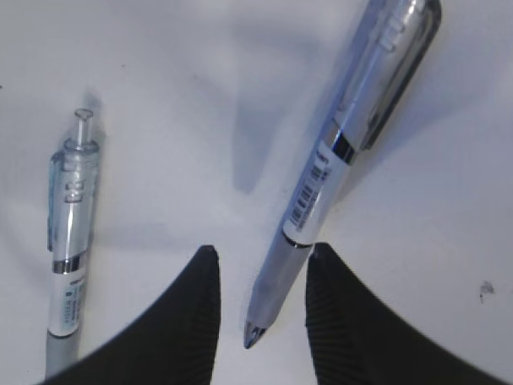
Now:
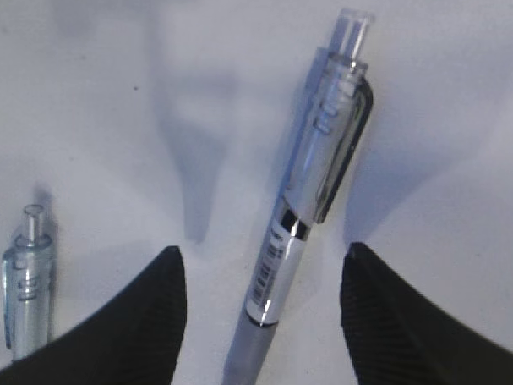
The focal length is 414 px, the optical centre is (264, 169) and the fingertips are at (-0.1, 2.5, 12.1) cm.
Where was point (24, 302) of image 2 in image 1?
[69, 204]
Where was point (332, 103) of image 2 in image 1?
[400, 17]
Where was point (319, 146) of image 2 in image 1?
[378, 65]
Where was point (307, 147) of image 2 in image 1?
[366, 65]
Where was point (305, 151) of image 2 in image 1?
[363, 70]
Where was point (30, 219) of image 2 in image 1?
[79, 123]
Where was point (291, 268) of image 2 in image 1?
[334, 190]
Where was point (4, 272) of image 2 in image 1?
[51, 175]
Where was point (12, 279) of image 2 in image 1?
[59, 181]
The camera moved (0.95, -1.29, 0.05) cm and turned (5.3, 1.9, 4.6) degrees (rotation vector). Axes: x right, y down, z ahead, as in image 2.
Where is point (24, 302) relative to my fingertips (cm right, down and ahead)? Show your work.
Match in image 1: (69, 204)
Lens distortion: small
Corrected for the turn = (69, 204) rotated by (-5.3, -1.9, -4.6) degrees = (54, 261)
Disparity in y = 261 - 302 = -41 px
Pixels from centre = 261 - 169 = 92 px
Depth = (focal length * move down - pixels from centre * move ahead) / disparity = (414 * (-1.29) - 92 * 0.05) / (-41) = (-534.06 - 4.6) / (-41) = -538.66 / (-41) = 13.1 cm
Right of the camera = (x - centre x) * depth / focal length = (24 - 264) * 13.1 / 414 = -7.6 cm
Down from the camera = (y - centre y) * depth / focal length = (302 - 169) * 13.1 / 414 = 4.2 cm
From the fingertips = (right, down, depth) - fingertips = (-7.6, 4.2, 13.1) - (-0.1, 2.5, 12.1) = (-7.5, 1.7, 1.0) cm
Is that point where the fingertips would close? no
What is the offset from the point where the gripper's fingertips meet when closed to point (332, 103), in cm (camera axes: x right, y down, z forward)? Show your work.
Match in image 1: (400, 17)
Lens distortion: small
Corrected for the turn = (400, 17) rotated by (-5.3, -1.9, -4.6) degrees = (371, 51)
Disparity in y = 51 - 103 = -52 px
Pixels from centre = 51 - 169 = -118 px
Depth = (focal length * move down - pixels from centre * move ahead) / disparity = (414 * (-1.29) - (-118) * 0.05) / (-52) = (-534.06 - (-5.9)) / (-52) = -528.16 / (-52) = 10.2 cm
Right of the camera = (x - centre x) * depth / focal length = (332 - 264) * 10.2 / 414 = 1.7 cm
Down from the camera = (y - centre y) * depth / focal length = (103 - 169) * 10.2 / 414 = -1.6 cm
From the fingertips = (right, down, depth) - fingertips = (1.7, -1.6, 10.2) - (-0.1, 2.5, 12.1) = (1.8, -4.1, -1.9) cm
Is that point where the fingertips would close? no
